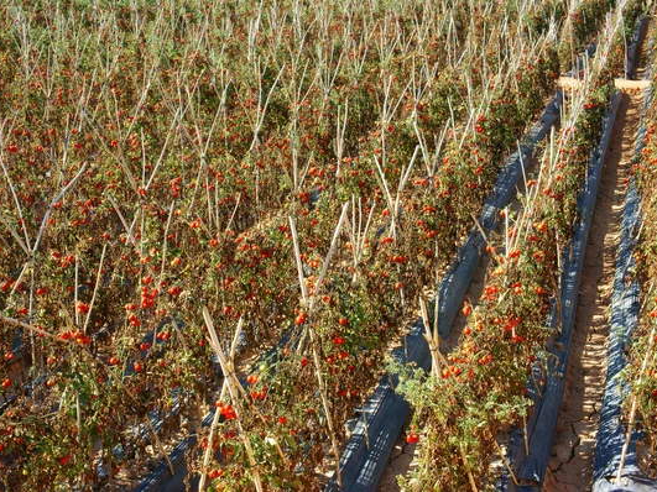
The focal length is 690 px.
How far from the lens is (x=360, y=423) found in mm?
4110

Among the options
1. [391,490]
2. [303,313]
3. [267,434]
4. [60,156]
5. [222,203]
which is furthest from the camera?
[60,156]

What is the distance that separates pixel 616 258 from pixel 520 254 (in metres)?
2.71

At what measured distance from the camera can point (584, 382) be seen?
4779mm

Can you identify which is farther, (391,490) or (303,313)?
(391,490)

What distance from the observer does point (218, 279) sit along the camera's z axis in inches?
160

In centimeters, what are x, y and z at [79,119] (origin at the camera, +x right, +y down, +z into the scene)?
(-234, -119, 645)

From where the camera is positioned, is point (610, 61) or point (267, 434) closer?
point (267, 434)

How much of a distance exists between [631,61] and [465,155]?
9.25 m

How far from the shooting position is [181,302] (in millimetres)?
3954

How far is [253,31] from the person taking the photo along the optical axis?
878cm

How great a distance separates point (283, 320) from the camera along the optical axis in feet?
16.6

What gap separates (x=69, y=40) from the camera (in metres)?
10.1

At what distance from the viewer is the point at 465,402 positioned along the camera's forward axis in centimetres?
287

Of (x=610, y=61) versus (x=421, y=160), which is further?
(x=610, y=61)

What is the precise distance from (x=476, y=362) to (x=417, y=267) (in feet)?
4.70

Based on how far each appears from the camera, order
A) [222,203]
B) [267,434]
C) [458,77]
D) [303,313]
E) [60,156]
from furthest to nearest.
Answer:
[458,77] > [60,156] > [222,203] > [303,313] > [267,434]

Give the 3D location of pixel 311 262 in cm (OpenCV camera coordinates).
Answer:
(-10, 10, 399)

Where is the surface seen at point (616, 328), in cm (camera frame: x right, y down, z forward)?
(184, 53, 446)

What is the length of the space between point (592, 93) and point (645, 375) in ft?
15.0

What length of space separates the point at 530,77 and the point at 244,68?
10.9 feet

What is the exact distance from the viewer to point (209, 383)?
4.25 metres

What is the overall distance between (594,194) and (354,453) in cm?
464
